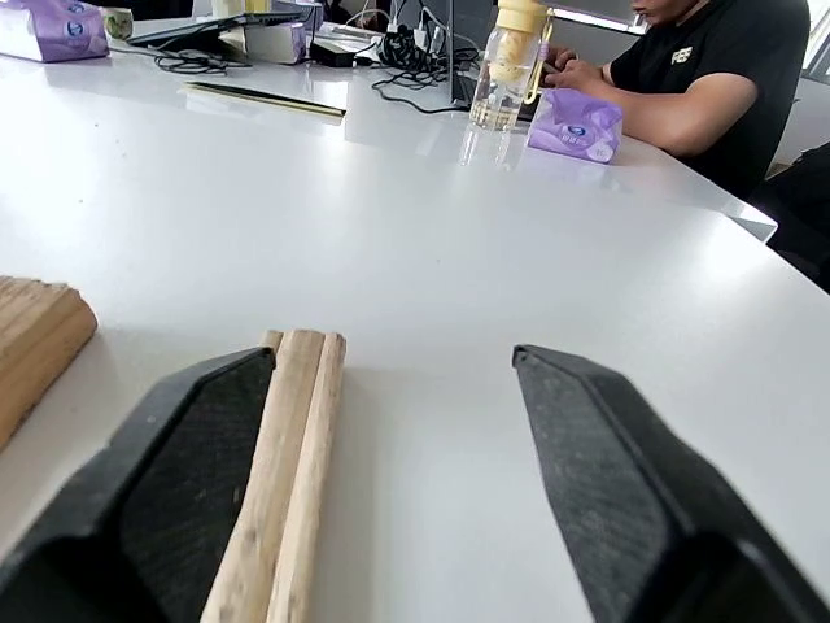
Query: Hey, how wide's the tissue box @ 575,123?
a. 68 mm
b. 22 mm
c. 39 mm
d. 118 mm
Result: d.
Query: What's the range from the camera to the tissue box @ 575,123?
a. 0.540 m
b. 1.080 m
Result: a.
